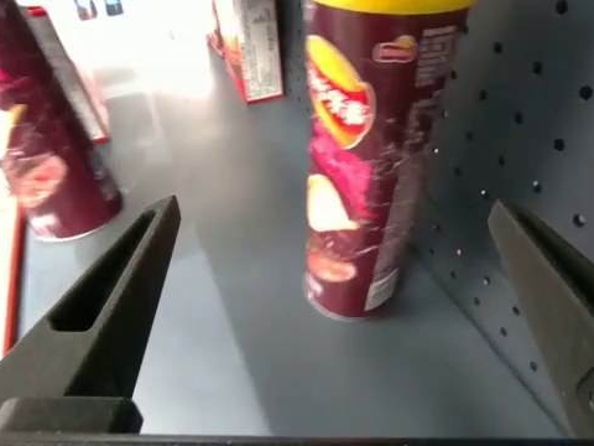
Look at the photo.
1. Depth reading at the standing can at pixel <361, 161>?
I'd say 18.2 centimeters.
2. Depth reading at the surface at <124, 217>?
I'd say 36.3 centimeters.
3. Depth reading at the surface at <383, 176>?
I'd say 18.3 centimeters.
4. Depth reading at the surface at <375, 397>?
I'd say 24.8 centimeters.
